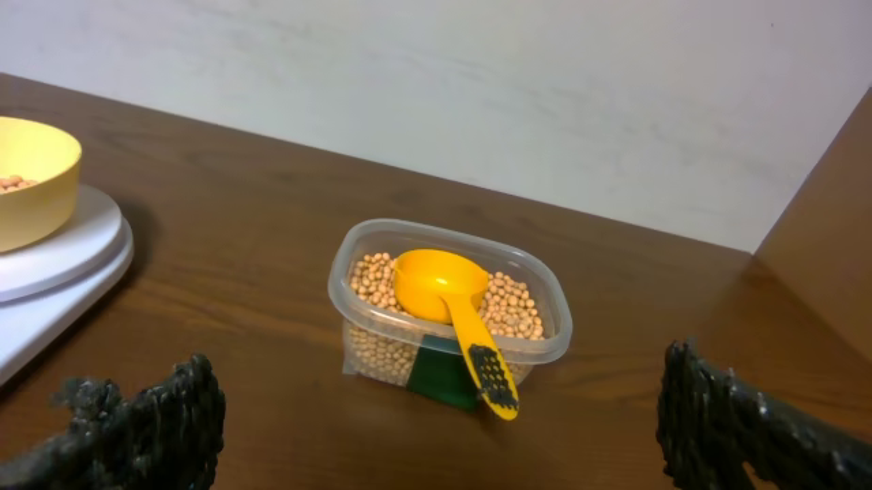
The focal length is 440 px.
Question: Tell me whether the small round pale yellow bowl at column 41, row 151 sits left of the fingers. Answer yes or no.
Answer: Yes

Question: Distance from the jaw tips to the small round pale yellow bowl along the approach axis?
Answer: 227 millimeters from the fingertips.

